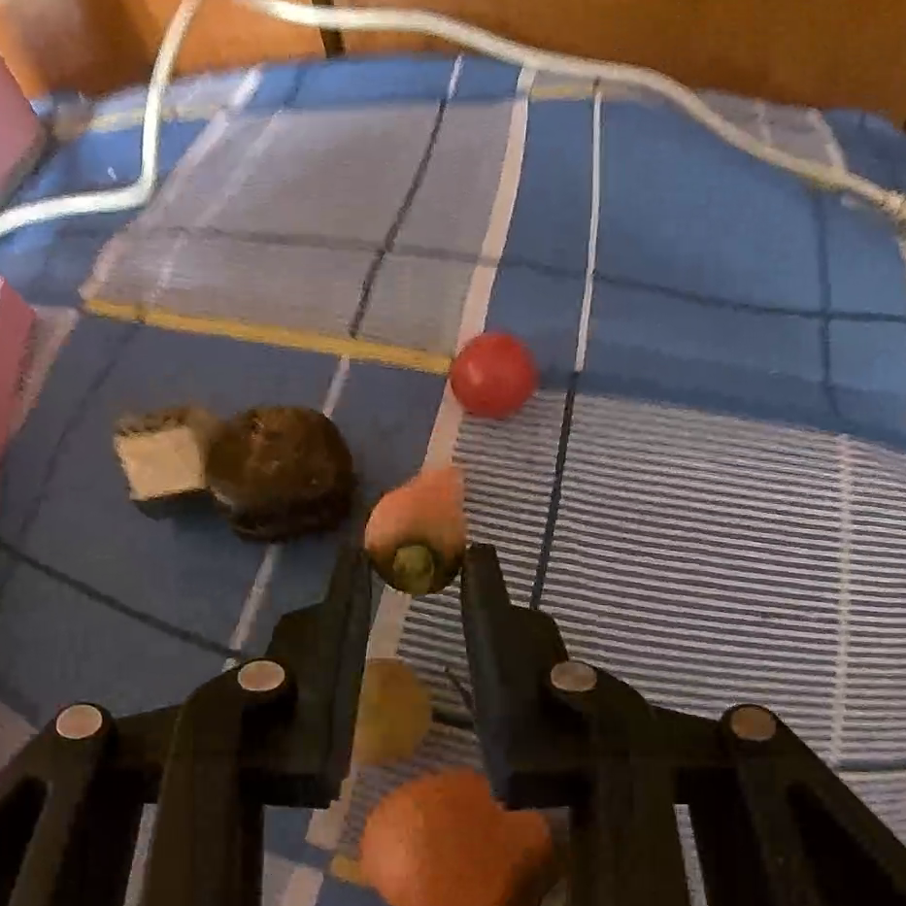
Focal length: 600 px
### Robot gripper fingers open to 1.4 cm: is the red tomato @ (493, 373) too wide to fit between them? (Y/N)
Y

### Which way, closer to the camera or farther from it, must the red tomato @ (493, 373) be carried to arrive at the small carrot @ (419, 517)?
closer

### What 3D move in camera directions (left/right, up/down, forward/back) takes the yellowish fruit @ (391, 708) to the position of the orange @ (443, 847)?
right: 1.1 cm / down: 1.5 cm / back: 3.3 cm

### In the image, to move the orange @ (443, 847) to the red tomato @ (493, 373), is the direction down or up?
up

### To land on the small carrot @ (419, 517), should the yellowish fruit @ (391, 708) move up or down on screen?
up

